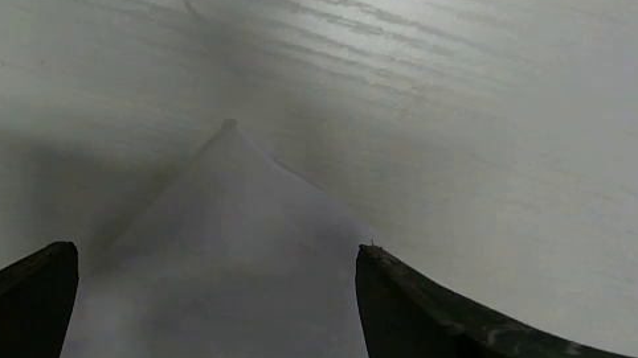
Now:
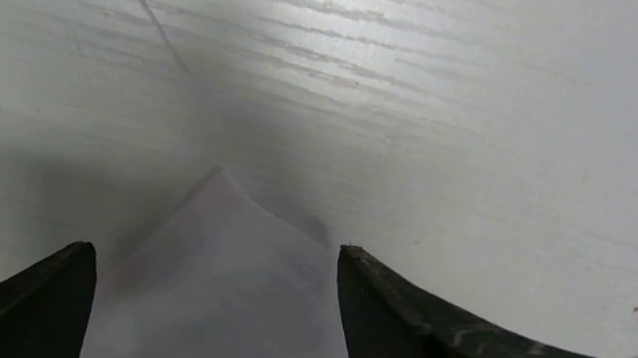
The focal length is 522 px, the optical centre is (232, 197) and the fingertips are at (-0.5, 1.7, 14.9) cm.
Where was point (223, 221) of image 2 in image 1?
[236, 181]
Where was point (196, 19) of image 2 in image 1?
out of view
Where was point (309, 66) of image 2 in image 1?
[328, 11]
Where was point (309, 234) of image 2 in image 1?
[329, 193]
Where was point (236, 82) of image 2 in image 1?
[249, 29]
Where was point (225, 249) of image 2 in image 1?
[239, 211]
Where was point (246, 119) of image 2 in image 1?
[261, 69]
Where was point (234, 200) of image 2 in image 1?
[249, 156]
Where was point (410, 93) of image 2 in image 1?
[439, 40]
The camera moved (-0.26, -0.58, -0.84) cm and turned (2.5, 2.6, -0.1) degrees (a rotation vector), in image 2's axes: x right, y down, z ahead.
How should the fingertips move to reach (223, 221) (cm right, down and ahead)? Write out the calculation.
In image 1: (236, 181)
Lens distortion: small, but the parallax is too slight for a reliable depth
Estimated depth ≈ 16.1 cm
Right of the camera = (x − centre x) × depth / focal length = (223 − 232) × 16.1 / 522 = -0.3 cm
Down from the camera = (y − centre y) × depth / focal length = (221 − 197) × 16.1 / 522 = 0.7 cm
Offset = (right, down, depth) − fingertips = (-0.3, 0.7, 16.1) − (-0.5, 1.7, 14.9) = (0.2, -1.0, 1.2) cm
Between the fingers? maybe
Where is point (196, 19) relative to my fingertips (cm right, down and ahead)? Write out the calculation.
In image 1: out of view, so can't triangulate
Estimated depth ≈ 14.3 cm
Right of the camera = (x − centre x) × depth / focal length = (196 − 232) × 14.3 / 522 = -1.0 cm
Down from the camera = (y − centre y) × depth / focal length = (19 − 197) × 14.3 / 522 = -4.9 cm
Offset = (right, down, depth) − fingertips = (-1.0, -4.9, 14.3) − (-0.5, 1.7, 14.9) = (-0.5, -6.6, -0.6) cm
Between the fingers? no
